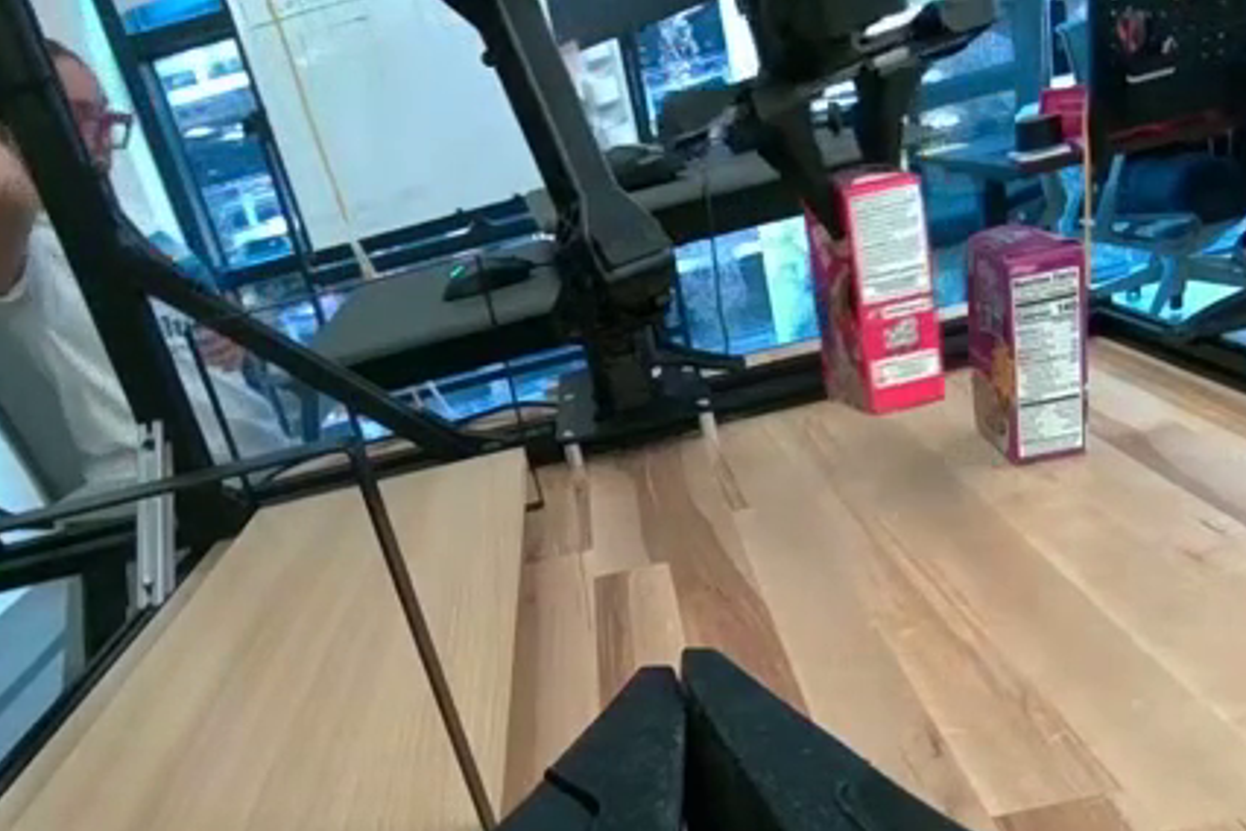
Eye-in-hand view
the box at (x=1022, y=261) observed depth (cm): 51.3
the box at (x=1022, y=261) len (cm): 13.1
